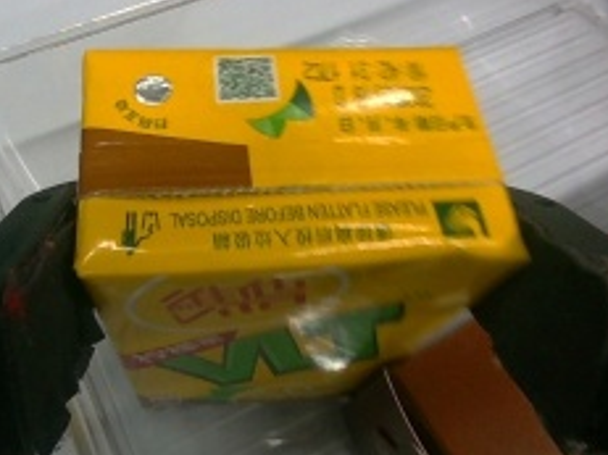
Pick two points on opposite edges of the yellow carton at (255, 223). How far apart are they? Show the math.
Physical size ≈ 5.9 cm
Endpoints: (79, 225), (514, 222)
Apparent size = √((514 − 79)² + (225 − 222)²) = 435 px
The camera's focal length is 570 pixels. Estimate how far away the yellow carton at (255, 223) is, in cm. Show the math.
Distance = focal length × physical size ÷ apparent size = 570 × 5.9 ÷ 435 = 7.7 cm
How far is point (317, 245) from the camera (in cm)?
7.4
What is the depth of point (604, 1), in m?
0.261
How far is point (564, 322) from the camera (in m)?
0.074
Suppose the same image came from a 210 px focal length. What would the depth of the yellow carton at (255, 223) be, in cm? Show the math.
Distance = focal length × physical size ÷ apparent size = 210 × 5.9 ÷ 435 = 2.8 cm
